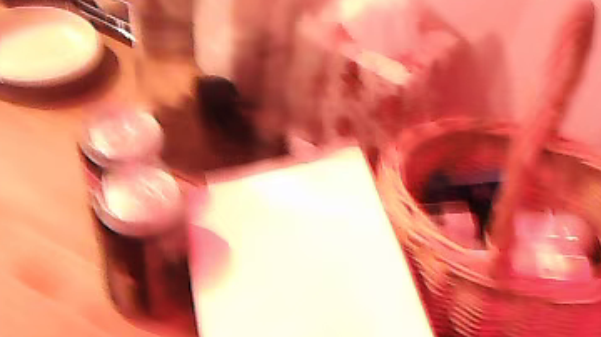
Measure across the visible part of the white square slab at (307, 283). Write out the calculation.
Actual span ≈ 15.3 cm
Opposite edges: (195, 316), (402, 256)
Apparent span = sqrt((402 - 195)^2 + (316 - 256)^2) = 216 px
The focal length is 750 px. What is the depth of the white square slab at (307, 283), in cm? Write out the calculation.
Distance = focal length * actual span / apparent span = 750 * 15.3 / 216 = 53.1 cm
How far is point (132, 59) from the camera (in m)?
0.81
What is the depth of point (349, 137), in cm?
69.5
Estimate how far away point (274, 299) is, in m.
0.53
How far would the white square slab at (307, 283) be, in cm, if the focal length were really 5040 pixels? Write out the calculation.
Distance = focal length * actual span / apparent span = 5040 * 15.3 / 216 = 357.0 cm
